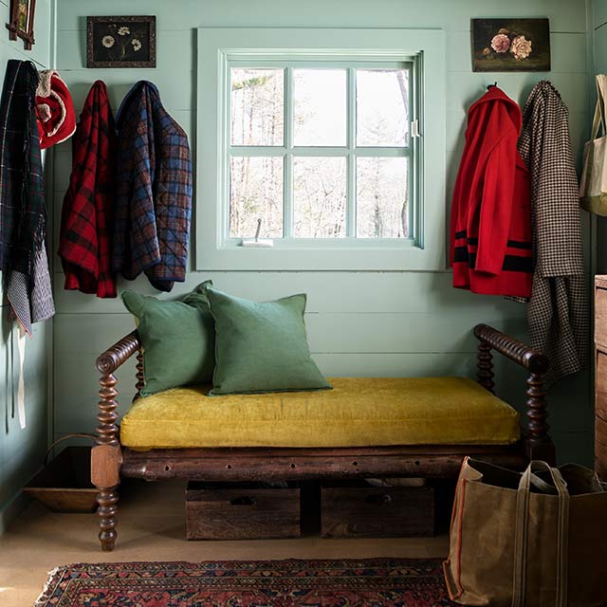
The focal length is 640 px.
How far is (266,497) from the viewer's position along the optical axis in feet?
8.05

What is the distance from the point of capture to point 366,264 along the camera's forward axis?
3.05 m

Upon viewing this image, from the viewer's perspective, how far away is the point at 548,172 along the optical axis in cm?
282

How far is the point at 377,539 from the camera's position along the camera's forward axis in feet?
8.11

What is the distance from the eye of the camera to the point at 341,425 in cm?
237

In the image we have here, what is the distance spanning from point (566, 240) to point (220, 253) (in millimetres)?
1566

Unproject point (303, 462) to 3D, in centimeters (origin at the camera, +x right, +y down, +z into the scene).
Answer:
(0, 59, 236)

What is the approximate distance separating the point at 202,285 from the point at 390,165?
110 centimetres

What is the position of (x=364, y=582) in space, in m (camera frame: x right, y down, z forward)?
(0.20, 0.93, 2.12)

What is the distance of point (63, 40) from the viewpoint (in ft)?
9.81

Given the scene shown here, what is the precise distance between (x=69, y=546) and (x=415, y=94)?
8.19ft

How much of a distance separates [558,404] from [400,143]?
149 centimetres

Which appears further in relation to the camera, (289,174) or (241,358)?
(289,174)

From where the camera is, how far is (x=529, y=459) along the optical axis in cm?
235

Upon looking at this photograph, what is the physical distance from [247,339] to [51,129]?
4.05ft

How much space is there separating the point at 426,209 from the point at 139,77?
1.49 m

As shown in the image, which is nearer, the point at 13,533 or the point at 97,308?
the point at 13,533

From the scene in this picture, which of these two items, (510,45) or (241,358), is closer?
(241,358)

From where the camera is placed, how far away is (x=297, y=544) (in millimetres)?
2418

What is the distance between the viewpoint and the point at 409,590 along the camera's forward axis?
2078mm

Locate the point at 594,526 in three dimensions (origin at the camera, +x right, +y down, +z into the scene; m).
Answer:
(0.87, 0.67, 1.90)
